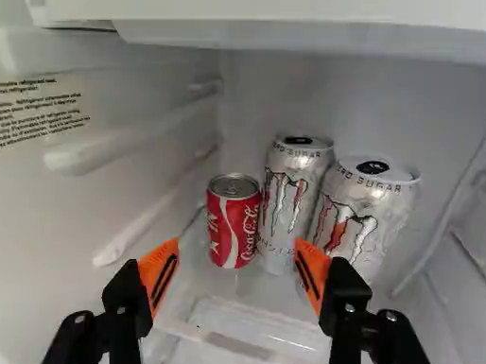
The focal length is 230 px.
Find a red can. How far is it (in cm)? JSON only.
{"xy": [232, 194], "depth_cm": 22.2}
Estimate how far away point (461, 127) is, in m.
0.282
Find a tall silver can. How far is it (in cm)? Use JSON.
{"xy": [299, 159], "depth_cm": 18.9}
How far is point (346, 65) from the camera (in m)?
0.285
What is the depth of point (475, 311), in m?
0.272
